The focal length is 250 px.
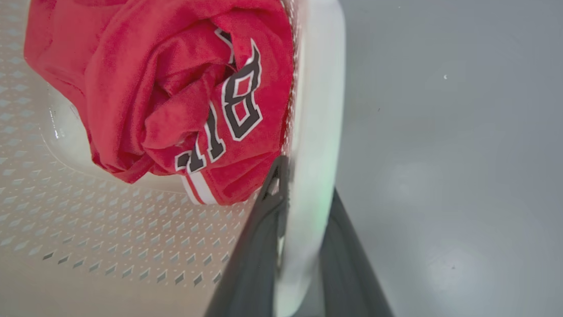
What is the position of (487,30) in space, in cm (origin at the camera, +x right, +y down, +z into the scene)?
(16.0, -9.9, 18.0)

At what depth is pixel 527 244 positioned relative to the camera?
24.9 centimetres

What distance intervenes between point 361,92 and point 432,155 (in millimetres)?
90

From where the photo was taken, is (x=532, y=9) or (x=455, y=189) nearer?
(x=532, y=9)

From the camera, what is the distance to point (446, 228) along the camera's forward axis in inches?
10.07

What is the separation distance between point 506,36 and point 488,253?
217mm

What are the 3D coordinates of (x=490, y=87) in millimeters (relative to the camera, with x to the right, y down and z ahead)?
(173, -59, 196)

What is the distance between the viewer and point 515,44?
0.592ft

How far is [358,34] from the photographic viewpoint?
0.644 feet

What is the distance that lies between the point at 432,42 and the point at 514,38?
0.06 meters

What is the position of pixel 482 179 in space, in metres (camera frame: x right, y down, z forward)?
(0.190, 0.020, 0.229)

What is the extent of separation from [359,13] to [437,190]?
0.18 meters

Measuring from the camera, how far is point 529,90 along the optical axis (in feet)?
0.63

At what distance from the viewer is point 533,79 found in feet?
0.62

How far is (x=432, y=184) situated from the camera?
0.24 meters

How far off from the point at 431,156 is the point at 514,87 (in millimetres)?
86

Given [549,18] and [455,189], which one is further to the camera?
[455,189]

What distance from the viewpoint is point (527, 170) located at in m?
0.22

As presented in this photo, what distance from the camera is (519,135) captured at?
207 millimetres
